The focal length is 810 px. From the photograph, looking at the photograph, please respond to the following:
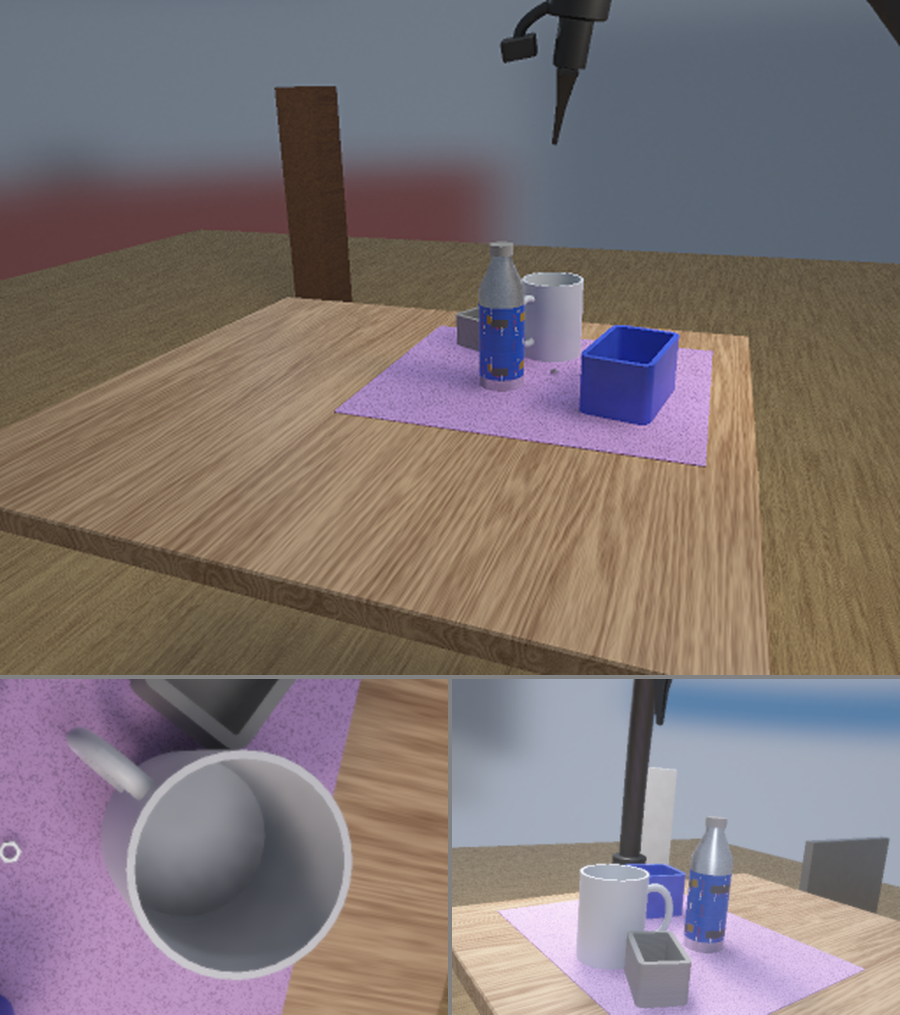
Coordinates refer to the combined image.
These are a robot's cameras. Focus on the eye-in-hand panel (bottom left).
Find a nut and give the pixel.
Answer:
(4, 857)

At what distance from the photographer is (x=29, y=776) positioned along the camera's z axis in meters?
0.393

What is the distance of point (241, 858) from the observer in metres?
0.419

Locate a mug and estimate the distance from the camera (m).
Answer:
[223,855], 0.416 m

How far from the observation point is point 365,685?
429 millimetres

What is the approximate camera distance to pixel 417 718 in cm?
43.8
